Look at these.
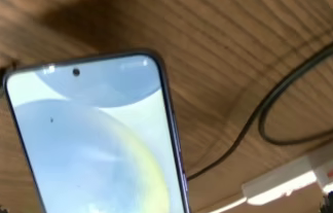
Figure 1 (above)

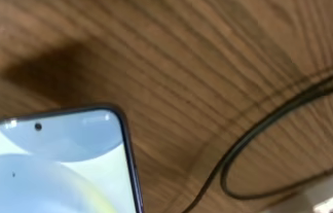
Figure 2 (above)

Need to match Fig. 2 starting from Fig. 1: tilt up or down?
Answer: up
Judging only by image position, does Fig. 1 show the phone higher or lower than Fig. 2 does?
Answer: higher
